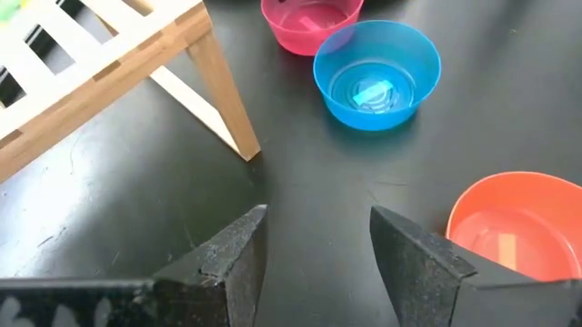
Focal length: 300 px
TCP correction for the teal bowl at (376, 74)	Right: 8.1 centimetres and up: 3.9 centimetres.
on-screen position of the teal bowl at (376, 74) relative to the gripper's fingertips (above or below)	Above.
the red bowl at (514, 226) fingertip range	21.4 centimetres.
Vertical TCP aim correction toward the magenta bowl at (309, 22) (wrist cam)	Up.
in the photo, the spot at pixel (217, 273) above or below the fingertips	Below.
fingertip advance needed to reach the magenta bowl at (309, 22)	32.2 centimetres.
